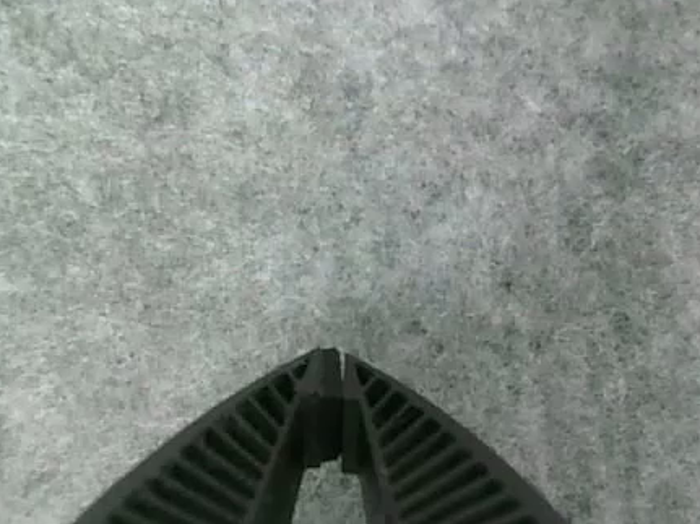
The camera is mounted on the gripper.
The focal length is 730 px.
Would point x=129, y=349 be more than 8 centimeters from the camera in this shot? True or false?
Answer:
True
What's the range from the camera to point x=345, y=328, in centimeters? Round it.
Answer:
14 centimeters
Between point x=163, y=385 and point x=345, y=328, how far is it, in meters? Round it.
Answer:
0.04 meters
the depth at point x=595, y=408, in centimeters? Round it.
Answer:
14 centimeters
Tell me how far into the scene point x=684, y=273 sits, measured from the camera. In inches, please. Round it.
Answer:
6 inches
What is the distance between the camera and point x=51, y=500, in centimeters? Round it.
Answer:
14 centimeters
